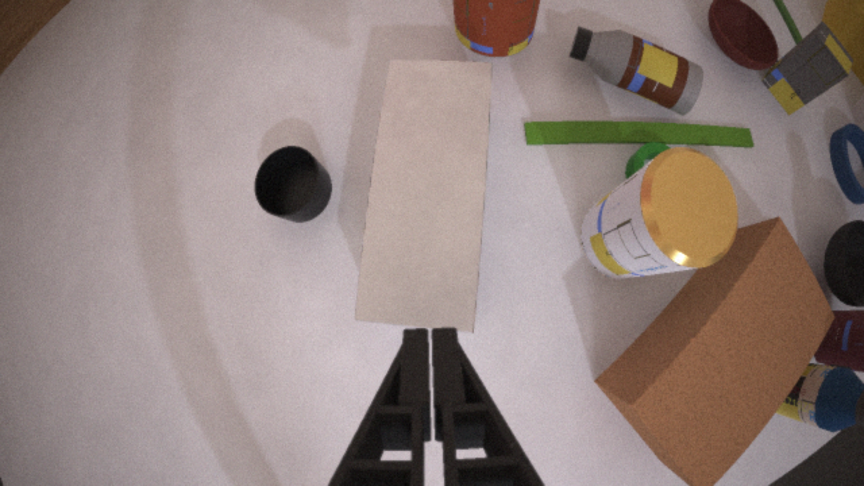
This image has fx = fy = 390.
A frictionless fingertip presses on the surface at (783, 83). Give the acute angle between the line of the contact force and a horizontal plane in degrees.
0°
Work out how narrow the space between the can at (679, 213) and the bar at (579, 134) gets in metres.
0.048 m
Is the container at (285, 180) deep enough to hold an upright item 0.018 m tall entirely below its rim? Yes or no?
Yes
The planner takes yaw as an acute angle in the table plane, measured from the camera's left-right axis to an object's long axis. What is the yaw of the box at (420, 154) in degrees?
84°
